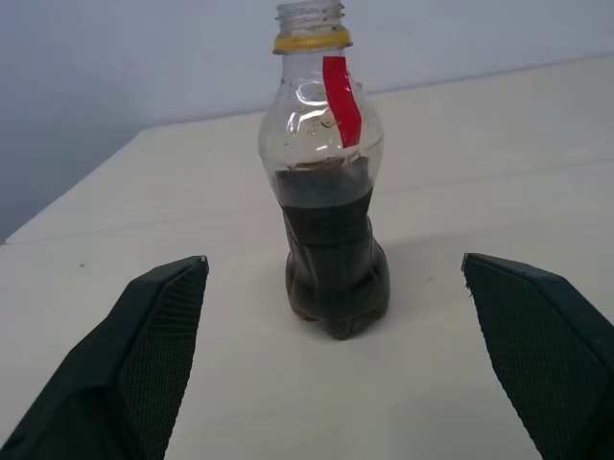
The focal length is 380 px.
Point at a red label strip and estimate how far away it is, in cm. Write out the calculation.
Pixel: (340, 95)
Edges: (330, 57), (354, 145)
Span in the image = sqrt((354 - 330)^2 + (145 - 57)^2) = 91 px
True span ≈ 3.6 cm
Depth = focal length * true span / span in the image = 380 * 3.6 / 91 = 15.0 cm
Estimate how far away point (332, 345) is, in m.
0.203
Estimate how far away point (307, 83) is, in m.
0.157
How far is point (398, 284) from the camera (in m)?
0.233
